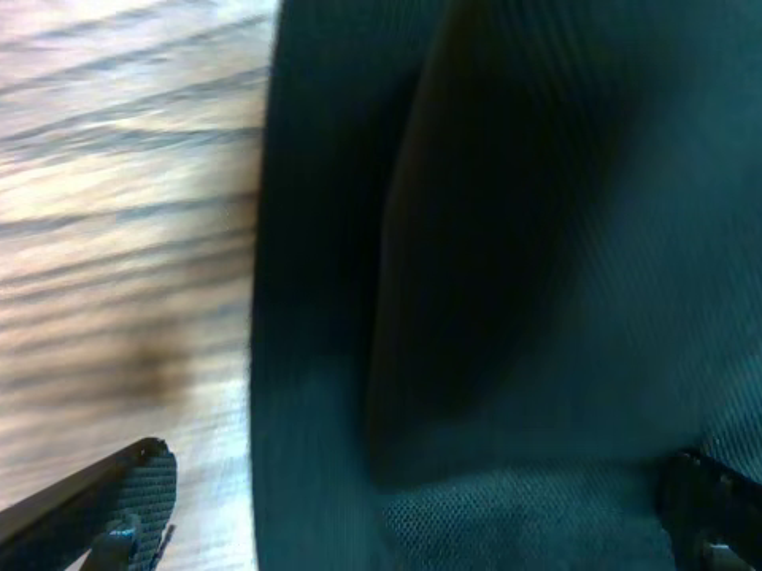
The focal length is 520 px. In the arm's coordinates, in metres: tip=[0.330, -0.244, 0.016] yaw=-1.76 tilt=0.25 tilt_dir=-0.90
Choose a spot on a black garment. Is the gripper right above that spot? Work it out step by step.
Black garment: at (443, 449)
Spot straight below the gripper: (408, 433)
Offset right in the picture ≈ 0.007 m
Offset up in the picture ≈ -0.004 m
Picture right, in the arm's axes = (cos(yaw), sin(yaw)) = (cos(-1.76), sin(-1.76)) = (-0.188, -0.982)
Picture up, in the arm's axes = (-sin(yaw), cos(yaw)) = (0.982, -0.188)
Move = offset right × picture right + offset up × picture up = 0.007 × (-0.188, -0.982) + (-0.004) × (0.982, -0.188) = (-0.005, -0.006) m
Goal = tip + move = (0.330, -0.244) + (-0.005, -0.006) = (0.325, -0.250) m
Length of the move = √((-0.005)² + (-0.006)²) = 0.008 m
Lined up (within 0.02 m)? 0.008 < 0.02, so yes
